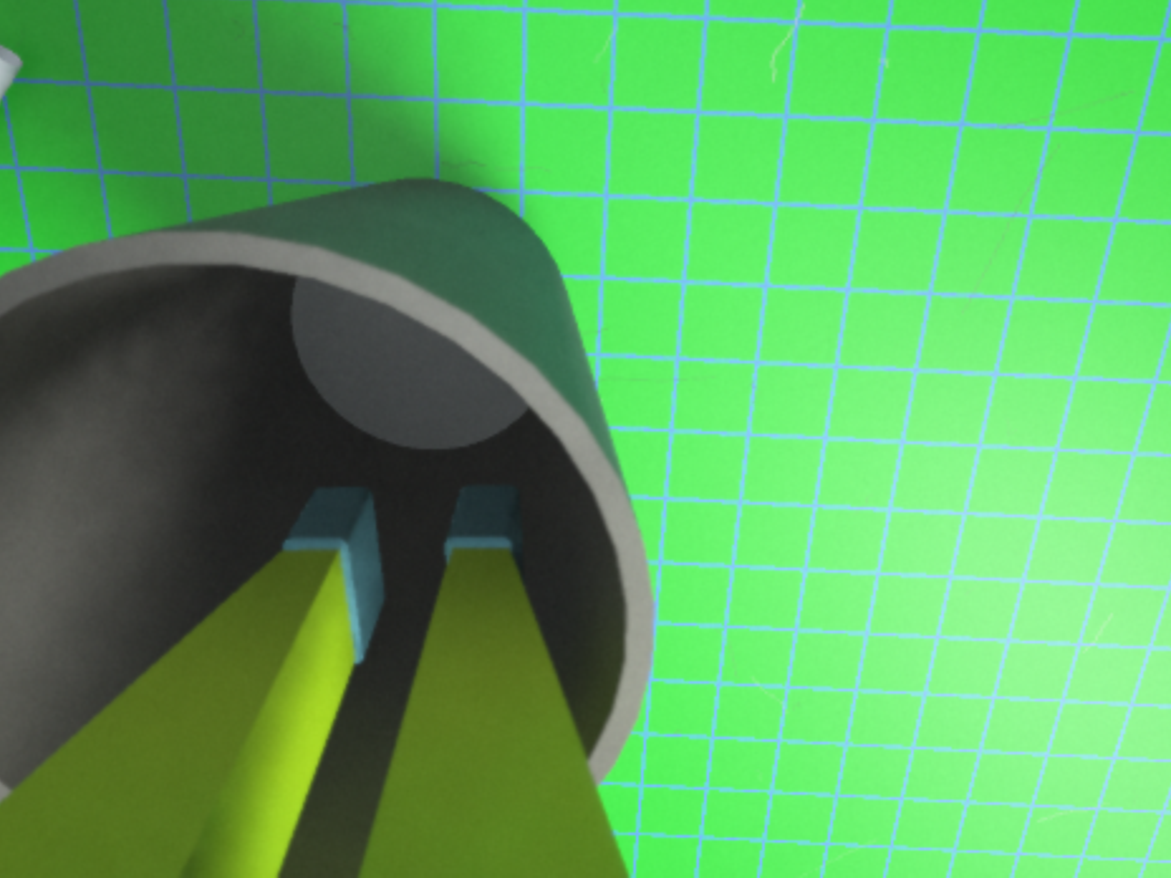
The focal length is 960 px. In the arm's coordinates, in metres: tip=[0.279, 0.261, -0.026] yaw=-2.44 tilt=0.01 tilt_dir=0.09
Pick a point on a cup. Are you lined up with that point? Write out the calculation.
Cup: at (218, 445)
Spot straight below the gripper: (479, 380)
Offset right in the picture ≈ -0.043 m
Offset up in the picture ≈ 0.002 m
Picture right, in the arm's axes = (cos(yaw), sin(yaw)) = (cos(-2.44), sin(-2.44)) = (-0.764, -0.645)
Picture up, in the arm's axes = (-sin(yaw), cos(yaw)) = (0.645, -0.764)
Move = offset right × picture right + offset up × picture up = -0.043 × (-0.764, -0.645) + 0.002 × (0.645, -0.764) = (0.034, 0.026) m
New position = tip + move = (0.279, 0.261) + (0.034, 0.026) = (0.313, 0.287) m
Distance to move = √(0.034² + 0.026²) = 0.043 m
Lined up (within 0.02 m)? 0.043 ≥ 0.02, so no
